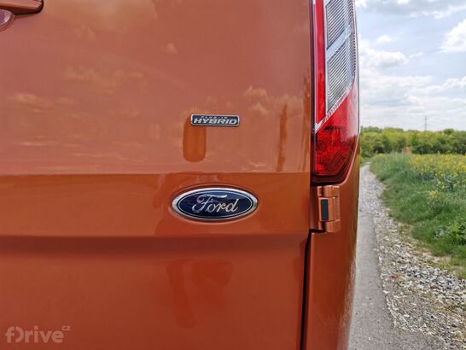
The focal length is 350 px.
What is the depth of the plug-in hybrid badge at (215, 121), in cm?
62.9
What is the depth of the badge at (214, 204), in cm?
62.4
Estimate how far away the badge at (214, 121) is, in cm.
62.9
